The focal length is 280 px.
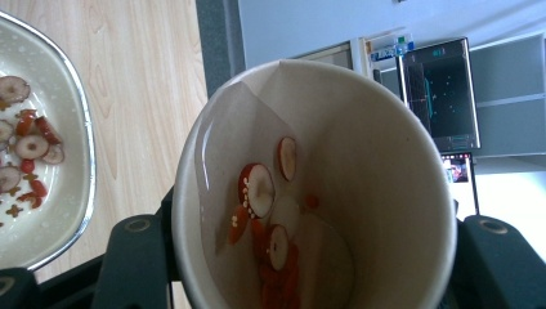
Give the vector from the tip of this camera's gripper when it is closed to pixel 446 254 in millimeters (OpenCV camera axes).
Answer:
(32, 17, -48)

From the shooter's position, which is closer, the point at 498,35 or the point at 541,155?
the point at 498,35

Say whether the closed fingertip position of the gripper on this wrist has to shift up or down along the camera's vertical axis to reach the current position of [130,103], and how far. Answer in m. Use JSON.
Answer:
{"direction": "up", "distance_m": 0.071}

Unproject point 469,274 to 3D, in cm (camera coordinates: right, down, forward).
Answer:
(4.3, 2.6, 6.1)

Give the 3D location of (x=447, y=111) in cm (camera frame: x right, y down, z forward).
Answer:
(98.7, -24.2, 156.6)

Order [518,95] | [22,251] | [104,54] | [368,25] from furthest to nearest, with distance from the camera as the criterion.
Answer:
[518,95], [368,25], [104,54], [22,251]

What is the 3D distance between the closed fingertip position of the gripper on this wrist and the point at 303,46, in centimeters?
147.2

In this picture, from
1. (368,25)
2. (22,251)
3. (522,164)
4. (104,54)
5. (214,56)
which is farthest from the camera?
(522,164)

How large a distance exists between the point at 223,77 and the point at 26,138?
144.4 centimetres

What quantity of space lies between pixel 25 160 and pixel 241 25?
1642 mm

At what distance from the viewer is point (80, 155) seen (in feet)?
0.597

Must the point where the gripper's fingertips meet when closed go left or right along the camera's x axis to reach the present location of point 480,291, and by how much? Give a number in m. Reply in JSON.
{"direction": "right", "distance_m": 0.032}

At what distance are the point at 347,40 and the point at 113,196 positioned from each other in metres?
1.315

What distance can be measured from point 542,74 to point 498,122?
1.062 feet

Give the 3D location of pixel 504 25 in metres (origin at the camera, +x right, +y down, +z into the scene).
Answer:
(1.156, -0.644, 1.385)

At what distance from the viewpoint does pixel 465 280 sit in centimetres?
6.4

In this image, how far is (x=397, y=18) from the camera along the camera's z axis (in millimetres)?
1240

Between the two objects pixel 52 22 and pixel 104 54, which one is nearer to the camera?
pixel 52 22

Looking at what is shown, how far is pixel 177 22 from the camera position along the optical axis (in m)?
0.443

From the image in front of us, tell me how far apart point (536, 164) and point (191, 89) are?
231.3cm

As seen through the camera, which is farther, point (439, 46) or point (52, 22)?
point (439, 46)

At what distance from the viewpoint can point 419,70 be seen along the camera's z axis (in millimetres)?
1604

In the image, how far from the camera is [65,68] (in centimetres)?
17.3

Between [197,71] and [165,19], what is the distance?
89 millimetres

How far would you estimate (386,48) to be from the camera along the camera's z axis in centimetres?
140.9

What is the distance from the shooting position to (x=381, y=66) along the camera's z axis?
5.115ft

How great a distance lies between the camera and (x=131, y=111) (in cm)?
35.5
